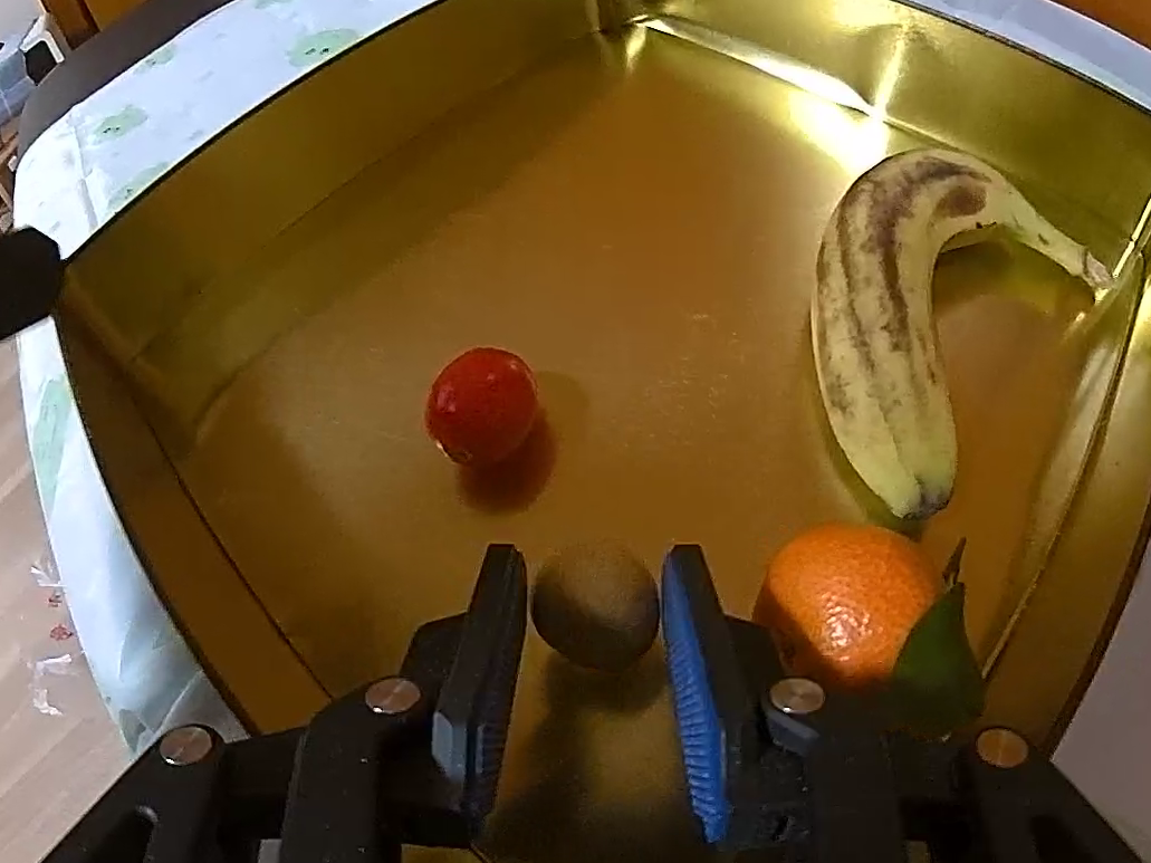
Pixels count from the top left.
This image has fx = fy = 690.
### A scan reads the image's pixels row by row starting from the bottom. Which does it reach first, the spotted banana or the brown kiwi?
The brown kiwi

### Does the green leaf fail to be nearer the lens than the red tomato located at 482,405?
No

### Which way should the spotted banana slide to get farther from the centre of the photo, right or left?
Right

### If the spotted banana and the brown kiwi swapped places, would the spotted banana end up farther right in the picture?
No

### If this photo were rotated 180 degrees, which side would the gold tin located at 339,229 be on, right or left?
Right

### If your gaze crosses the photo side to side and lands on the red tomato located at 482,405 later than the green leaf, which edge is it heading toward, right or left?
Left

